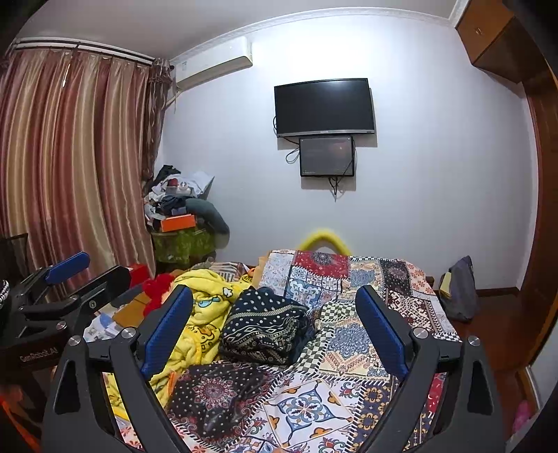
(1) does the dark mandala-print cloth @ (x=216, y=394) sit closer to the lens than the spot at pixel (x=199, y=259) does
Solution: Yes.
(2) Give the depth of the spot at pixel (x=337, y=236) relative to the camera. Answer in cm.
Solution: The spot at pixel (x=337, y=236) sits about 158.4cm away.
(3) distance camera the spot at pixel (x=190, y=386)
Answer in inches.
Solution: Depth: 14.9in.
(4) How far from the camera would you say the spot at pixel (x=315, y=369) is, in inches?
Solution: Approximately 16.1in.
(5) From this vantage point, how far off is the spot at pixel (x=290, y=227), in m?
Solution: Estimated at 1.707m.
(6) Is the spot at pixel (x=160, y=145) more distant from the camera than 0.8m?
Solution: Yes.
